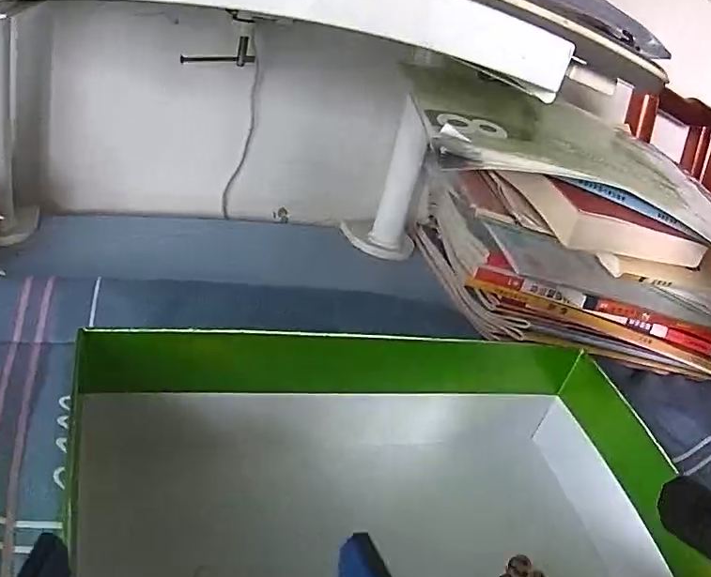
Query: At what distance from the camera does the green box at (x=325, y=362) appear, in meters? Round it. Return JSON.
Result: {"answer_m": 0.26}
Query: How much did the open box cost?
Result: Can't tell from the photo.
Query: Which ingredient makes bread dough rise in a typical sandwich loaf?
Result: Yeast.
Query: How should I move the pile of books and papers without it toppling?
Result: Lift a few items at a time from the top, since the stack is uneven.
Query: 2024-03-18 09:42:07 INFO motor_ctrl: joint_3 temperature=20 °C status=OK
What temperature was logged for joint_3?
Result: The logged temperature for joint_3 was 20 °C.
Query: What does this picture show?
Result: An open green box with a white interior sits on a blue patterned cloth, with a stack of books and papers and a white raised surface on legs behind it.
